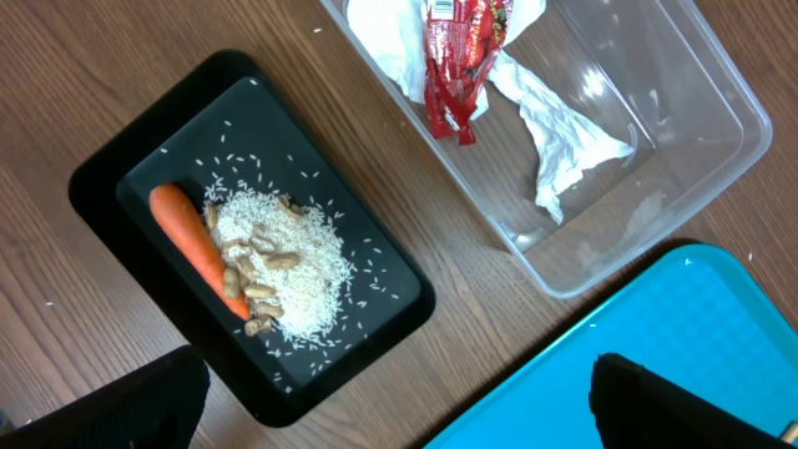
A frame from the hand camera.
Right now, the napkin near [562, 137] is 12 inches from the gripper tips.
Depth-wise, along the approach, the black tray near [126, 175] lies in front of the fingers by 10 inches.
In the photo, the black tray near [126, 175] is found to the left of the gripper.
Depth-wise, along the approach, the carrot near [196, 243] lies in front of the fingers by 9 inches.
In the left-right direction, the carrot near [196, 243] is displaced from the claw by 7 inches to the left.
